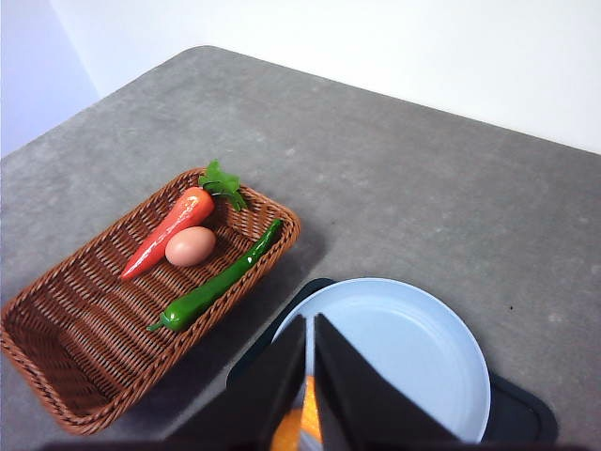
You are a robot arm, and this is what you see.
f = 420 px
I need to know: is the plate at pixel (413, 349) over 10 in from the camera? Yes.
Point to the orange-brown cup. Orange-brown cup not found.
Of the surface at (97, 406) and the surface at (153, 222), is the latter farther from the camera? Yes.
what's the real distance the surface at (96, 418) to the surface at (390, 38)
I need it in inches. ~25.1 in.
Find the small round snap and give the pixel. Not in this picture.
